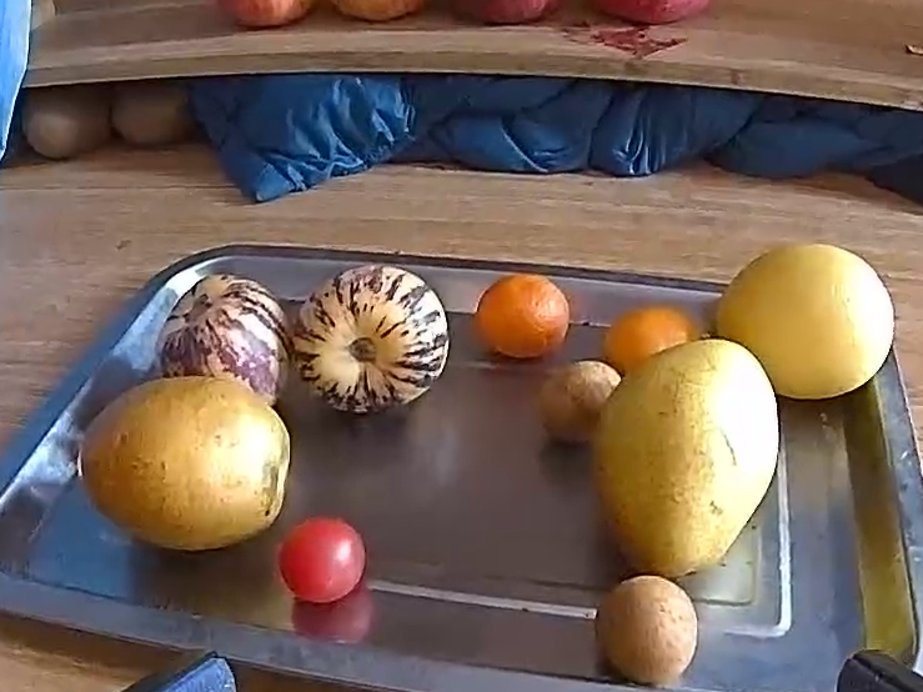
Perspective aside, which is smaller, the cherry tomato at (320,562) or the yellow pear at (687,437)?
cherry tomato
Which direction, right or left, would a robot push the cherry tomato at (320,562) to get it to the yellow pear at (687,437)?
right
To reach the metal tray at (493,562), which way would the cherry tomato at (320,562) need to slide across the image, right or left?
right
